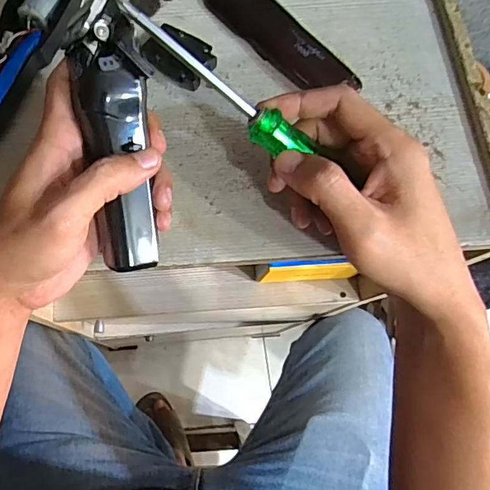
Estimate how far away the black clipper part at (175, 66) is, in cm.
36.8
